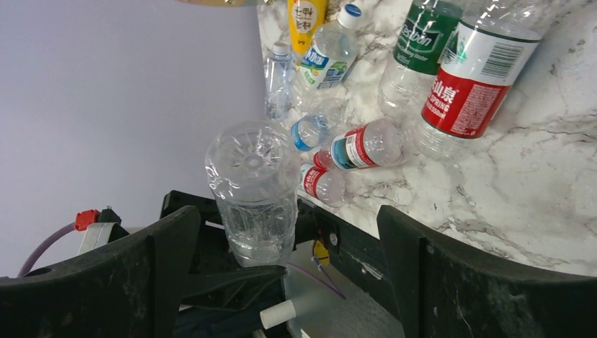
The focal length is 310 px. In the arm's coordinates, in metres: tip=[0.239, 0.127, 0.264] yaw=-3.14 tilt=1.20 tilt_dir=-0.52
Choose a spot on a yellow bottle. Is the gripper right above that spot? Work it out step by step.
Yellow bottle: pixel (305, 20)
Spot straight below the gripper: (571, 143)
Offset right in the picture ≈ -0.388 m
Offset up in the picture ≈ 0.111 m
Picture right, in the arm's axes = (cos(yaw), sin(yaw)) = (cos(-3.14), sin(-3.14)) = (-1.000, -0.002)
Picture up, in the arm's axes = (-sin(yaw), cos(yaw)) = (0.002, -1.000)
Move = offset right × picture right + offset up × picture up = -0.388 × (-1.000, -0.002) + 0.111 × (0.002, -1.000) = (0.388, -0.110) m
Goal = tip + move = (0.239, 0.127) + (0.388, -0.110) = (0.627, 0.017) m
Length of the move = √(0.388² + (-0.110)²) = 0.403 m
Lined up (within 0.02 m)? 0.403 ≥ 0.02, so no
